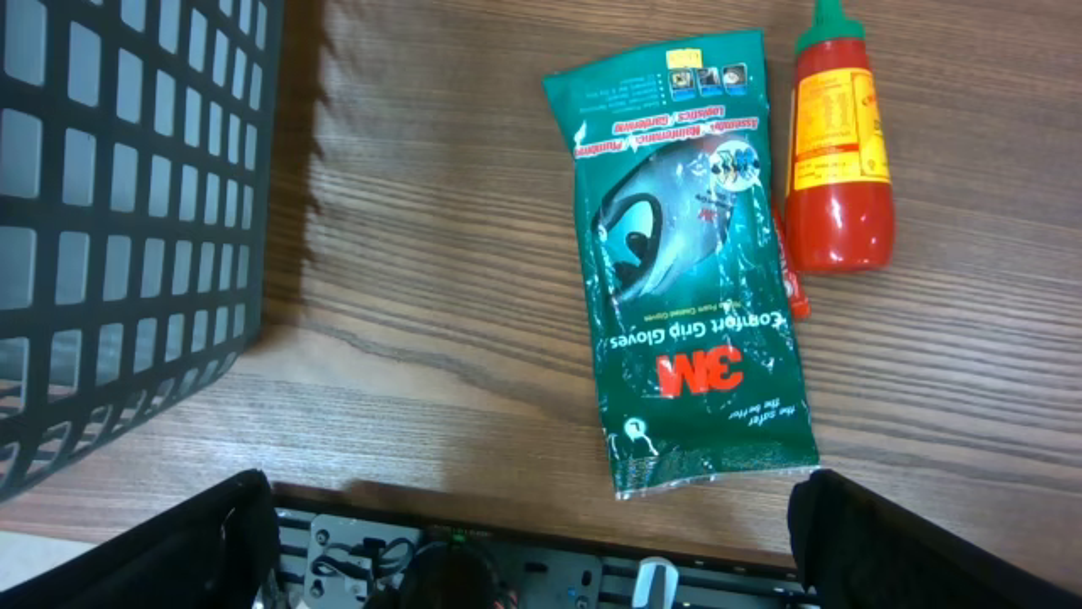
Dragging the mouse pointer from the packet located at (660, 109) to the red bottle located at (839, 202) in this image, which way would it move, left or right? Right.
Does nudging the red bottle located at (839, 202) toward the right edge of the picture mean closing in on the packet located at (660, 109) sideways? No.
